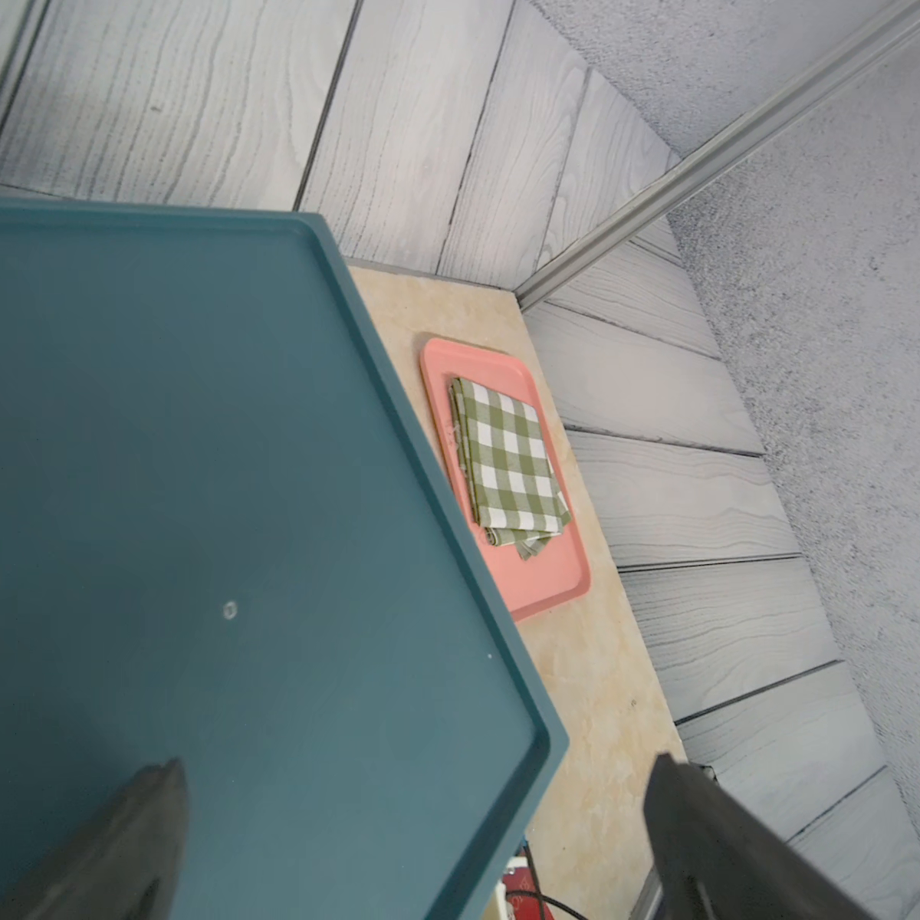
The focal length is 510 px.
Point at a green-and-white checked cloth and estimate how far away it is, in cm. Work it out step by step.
Position in the image: (516, 500)
Opposite edges: (479, 384), (534, 554)
Size in the image = √((534 - 479)² + (554 - 384)²) = 179 px
Actual size ≈ 19.6 cm
Distance from the camera = focal length × actual size / size in the image = 510 × 19.6 / 179 = 55.8 cm
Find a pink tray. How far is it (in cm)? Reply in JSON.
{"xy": [547, 579], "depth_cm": 60.6}
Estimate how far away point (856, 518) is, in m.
0.606
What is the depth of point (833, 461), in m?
0.613
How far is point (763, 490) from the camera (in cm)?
66.1
